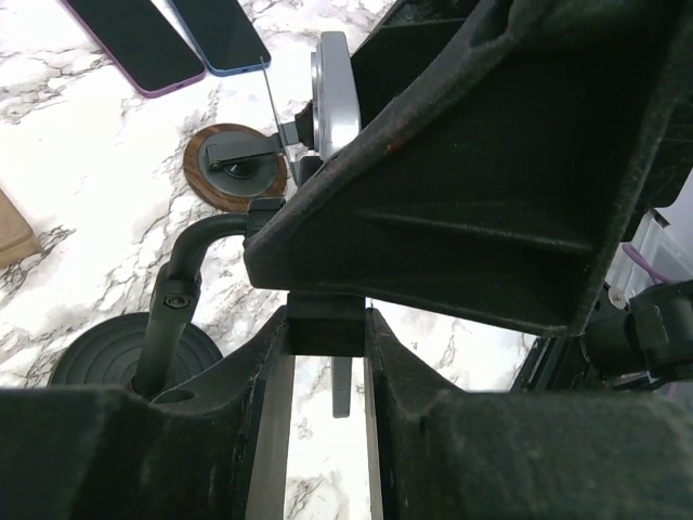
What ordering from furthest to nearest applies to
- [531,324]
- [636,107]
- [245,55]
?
1. [245,55]
2. [531,324]
3. [636,107]

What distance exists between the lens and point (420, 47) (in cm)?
14.2

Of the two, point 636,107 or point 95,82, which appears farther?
point 95,82

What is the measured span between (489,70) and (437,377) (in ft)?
0.186

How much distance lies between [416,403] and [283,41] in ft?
1.639

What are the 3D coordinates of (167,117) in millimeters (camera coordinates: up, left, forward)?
(135, 167, 385)

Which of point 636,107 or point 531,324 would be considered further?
point 531,324

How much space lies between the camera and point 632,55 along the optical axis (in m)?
0.061

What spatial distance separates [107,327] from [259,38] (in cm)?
33.9

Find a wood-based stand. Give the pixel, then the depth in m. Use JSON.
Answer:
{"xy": [233, 163], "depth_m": 0.370}

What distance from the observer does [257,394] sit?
3.11 inches

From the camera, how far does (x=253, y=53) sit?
0.445m

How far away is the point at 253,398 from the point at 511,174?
2.56 inches

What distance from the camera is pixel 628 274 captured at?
0.574 meters

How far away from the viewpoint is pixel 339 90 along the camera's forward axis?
113 mm

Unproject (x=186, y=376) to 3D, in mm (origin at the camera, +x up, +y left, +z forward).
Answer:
(-79, 115, 299)

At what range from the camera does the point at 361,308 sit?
0.130 metres

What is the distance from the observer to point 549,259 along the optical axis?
0.093 meters
